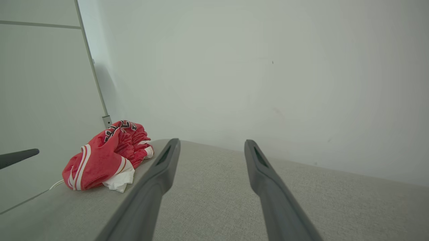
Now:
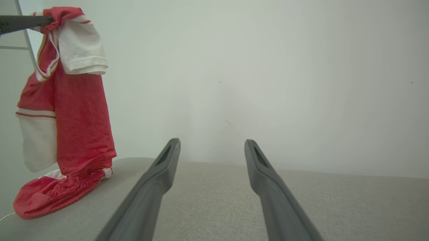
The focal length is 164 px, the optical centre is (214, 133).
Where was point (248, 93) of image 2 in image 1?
[307, 74]
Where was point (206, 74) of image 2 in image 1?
[256, 50]
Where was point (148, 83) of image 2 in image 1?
[190, 62]
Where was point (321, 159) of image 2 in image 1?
[395, 162]
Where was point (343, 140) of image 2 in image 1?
out of view
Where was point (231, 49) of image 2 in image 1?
[291, 18]
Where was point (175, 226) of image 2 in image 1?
[223, 224]
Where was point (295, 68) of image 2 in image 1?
[377, 42]
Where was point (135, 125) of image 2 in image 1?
[175, 105]
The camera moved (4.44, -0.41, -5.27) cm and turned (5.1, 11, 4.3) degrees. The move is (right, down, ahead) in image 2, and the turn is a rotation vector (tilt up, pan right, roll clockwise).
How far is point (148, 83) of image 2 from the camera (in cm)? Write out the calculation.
Same point in image 1: (190, 62)
Lens distortion: small
With the camera's turn undone = (190, 62) rotated by (-5.1, -11, -4.3) degrees = (153, 79)
Disparity in x = 153 - 148 = 5 px, too small to triangulate
Estimated depth ≈ 74.0 cm
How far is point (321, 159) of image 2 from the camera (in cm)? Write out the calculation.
Same point in image 1: (395, 162)
Lens distortion: too large to triangulate
Estimated depth ≈ 55.7 cm
